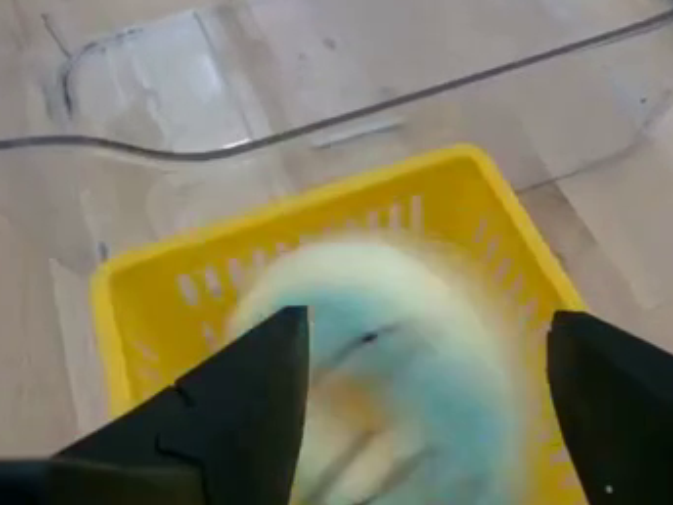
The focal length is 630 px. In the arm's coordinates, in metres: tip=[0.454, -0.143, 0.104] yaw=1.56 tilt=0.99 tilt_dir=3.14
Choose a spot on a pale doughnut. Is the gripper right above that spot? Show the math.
Pale doughnut: pixel (382, 380)
Where the gripper would land: (416, 406)
Error right in the picture ≈ -0.008 m
Error up in the picture ≈ 0.005 m
Picture right, in the arm's axes = (cos(yaw), sin(yaw)) = (cos(1.56), sin(1.56)) = (0.011, 1.000)
Picture up, in the arm's axes = (-sin(yaw), cos(yaw)) = (-1.000, 0.011)
Move = error right × picture right + error up × picture up = -0.008 × (0.011, 1.000) + 0.005 × (-1.000, 0.011) = (-0.005, -0.008) m
New position = tip + move = (0.454, -0.143) + (-0.005, -0.008) = (0.449, -0.151) m
Distance to move = √((-0.005)² + (-0.008)²) = 0.009 m
Lined up (within 0.02 m)? 0.009 < 0.02, so yes
